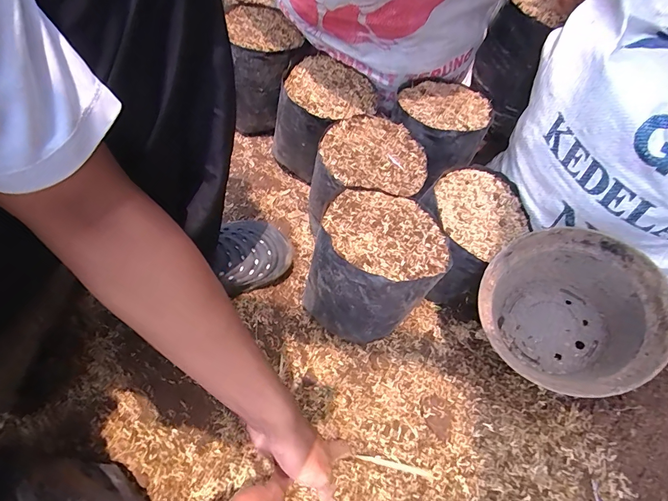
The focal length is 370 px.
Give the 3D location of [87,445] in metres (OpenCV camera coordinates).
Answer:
(-0.311, 0.246, 0.468)

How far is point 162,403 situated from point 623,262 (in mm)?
606

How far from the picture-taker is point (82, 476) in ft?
1.341

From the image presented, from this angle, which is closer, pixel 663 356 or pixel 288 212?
pixel 663 356

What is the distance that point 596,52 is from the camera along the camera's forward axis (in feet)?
1.441

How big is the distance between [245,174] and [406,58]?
1.110 feet

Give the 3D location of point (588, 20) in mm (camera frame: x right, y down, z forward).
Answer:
(333, -300, 484)

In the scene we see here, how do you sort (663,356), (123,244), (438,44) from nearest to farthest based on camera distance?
(123,244) < (663,356) < (438,44)

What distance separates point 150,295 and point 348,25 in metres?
0.475

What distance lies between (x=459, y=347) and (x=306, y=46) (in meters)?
0.559

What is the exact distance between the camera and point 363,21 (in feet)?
1.738

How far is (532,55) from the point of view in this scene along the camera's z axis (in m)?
0.616

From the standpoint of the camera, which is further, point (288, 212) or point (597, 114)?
point (288, 212)

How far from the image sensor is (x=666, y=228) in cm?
42.4

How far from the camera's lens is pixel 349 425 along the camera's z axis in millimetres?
498

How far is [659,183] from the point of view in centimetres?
39.8

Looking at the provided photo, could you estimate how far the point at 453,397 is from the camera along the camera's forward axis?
1.550 feet

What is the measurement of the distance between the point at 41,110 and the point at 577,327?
0.625 meters

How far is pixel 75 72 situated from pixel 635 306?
58.1 cm

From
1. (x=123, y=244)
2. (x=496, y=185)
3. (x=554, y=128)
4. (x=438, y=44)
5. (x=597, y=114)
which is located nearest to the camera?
(x=123, y=244)

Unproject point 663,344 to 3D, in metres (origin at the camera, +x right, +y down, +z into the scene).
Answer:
(0.342, 0.097, 0.384)

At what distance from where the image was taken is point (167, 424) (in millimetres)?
486
